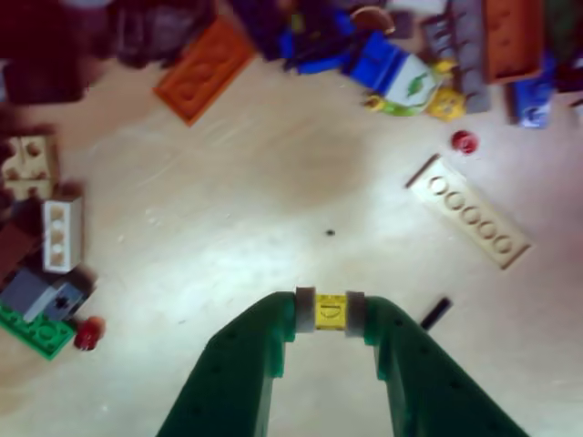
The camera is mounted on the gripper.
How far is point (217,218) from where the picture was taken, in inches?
3.7 in
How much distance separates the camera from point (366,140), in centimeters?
8.9 cm
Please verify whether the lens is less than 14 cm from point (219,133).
yep
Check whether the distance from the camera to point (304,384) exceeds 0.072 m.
yep
